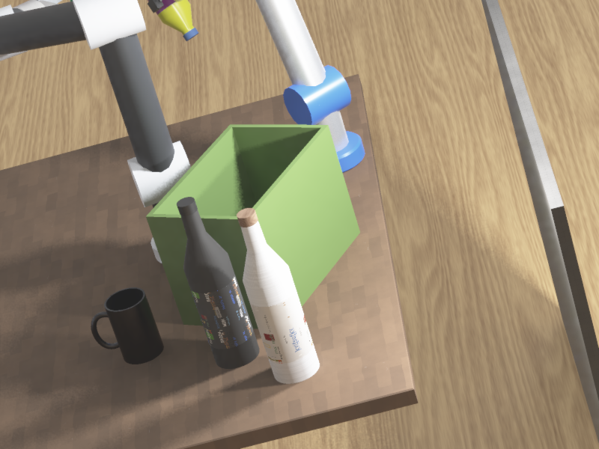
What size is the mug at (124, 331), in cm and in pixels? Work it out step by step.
Physical size: about 12.3 cm
Opposite edges: (112, 294), (136, 363)
Size in pixels = sqrt((136 - 112)^2 + (363 - 294)^2) = 73 px
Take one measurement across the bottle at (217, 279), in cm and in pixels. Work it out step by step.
Physical size: about 7.4 cm
Opposite edges: (191, 289), (234, 274)
Size in pixels = sqrt((234 - 191)^2 + (289 - 274)^2) = 46 px
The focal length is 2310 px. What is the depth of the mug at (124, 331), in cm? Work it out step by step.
Distance from the camera = focal length * physical size / size in pixels = 2310 * 12.3 / 73 = 389.2 cm
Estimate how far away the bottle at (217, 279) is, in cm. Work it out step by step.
Distance from the camera = focal length * physical size / size in pixels = 2310 * 7.4 / 46 = 371.6 cm
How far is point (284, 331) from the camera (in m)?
3.657
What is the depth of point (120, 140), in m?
4.648
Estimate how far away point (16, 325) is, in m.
4.110
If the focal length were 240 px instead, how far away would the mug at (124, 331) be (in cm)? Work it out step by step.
Distance from the camera = focal length * physical size / size in pixels = 240 * 12.3 / 73 = 40.4 cm
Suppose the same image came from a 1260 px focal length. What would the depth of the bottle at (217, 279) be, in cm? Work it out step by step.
Distance from the camera = focal length * physical size / size in pixels = 1260 * 7.4 / 46 = 202.7 cm
